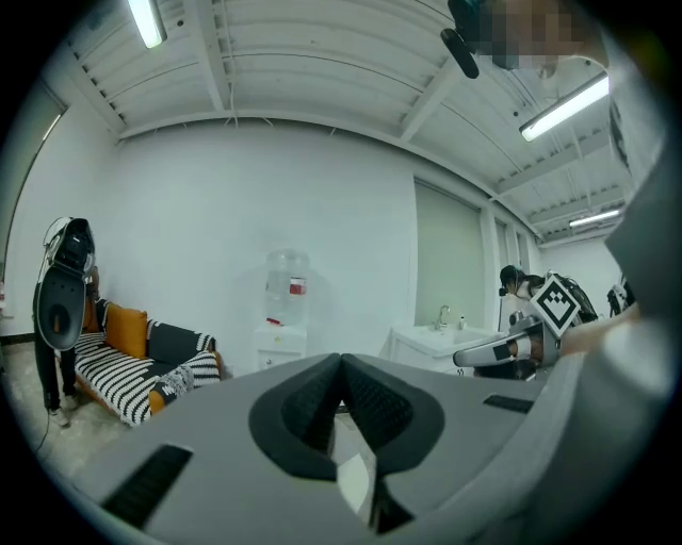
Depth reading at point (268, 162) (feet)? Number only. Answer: 4.0
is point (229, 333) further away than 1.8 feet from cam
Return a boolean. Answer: true
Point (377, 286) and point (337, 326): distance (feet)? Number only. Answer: 1.5
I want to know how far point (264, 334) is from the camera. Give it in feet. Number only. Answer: 2.6
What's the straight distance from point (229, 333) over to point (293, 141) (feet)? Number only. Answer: 6.0
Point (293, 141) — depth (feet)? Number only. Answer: 4.3
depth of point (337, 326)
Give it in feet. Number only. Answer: 3.9
